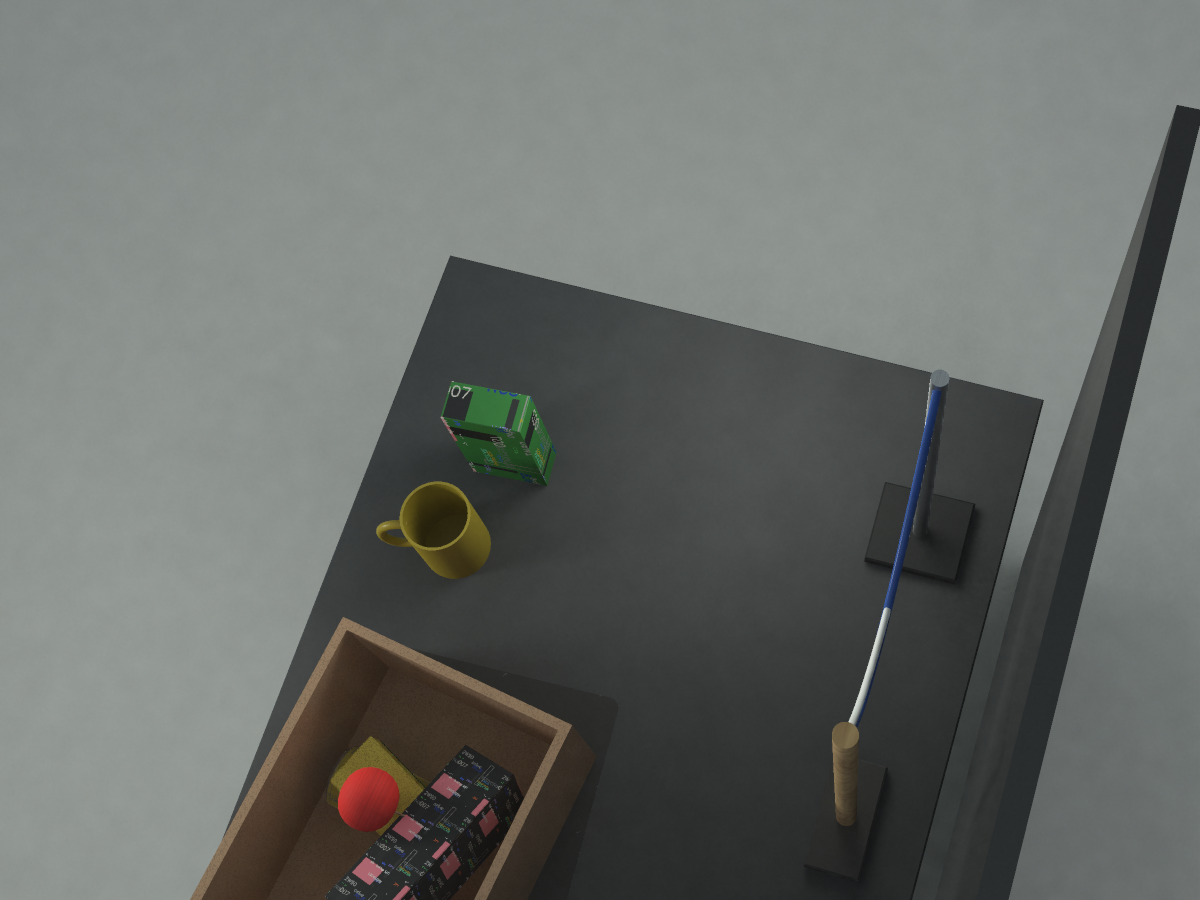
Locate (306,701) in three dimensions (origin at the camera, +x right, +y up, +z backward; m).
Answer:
(-0.290, -0.248, -1.656)

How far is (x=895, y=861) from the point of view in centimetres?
169.1

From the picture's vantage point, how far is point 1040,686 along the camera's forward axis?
3.746 feet

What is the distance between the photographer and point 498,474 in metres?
1.888

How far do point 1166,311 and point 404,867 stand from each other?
1512mm

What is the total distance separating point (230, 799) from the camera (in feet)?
8.052

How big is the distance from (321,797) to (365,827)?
19.0 cm

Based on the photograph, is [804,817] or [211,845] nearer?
[804,817]

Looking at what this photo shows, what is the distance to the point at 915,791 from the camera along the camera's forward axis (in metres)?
1.712

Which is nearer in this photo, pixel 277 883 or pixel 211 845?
pixel 277 883

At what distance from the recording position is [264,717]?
2.491 metres

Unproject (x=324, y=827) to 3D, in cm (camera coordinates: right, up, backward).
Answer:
(-29.2, -40.0, -177.9)

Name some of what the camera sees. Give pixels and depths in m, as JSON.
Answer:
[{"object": "mug", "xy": [439, 526], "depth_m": 1.880}]

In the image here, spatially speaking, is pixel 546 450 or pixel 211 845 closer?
pixel 546 450

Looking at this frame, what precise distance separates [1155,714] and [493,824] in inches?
43.18

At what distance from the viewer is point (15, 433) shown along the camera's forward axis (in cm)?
271.6

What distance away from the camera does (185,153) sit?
2.859m

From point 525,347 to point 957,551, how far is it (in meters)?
0.544
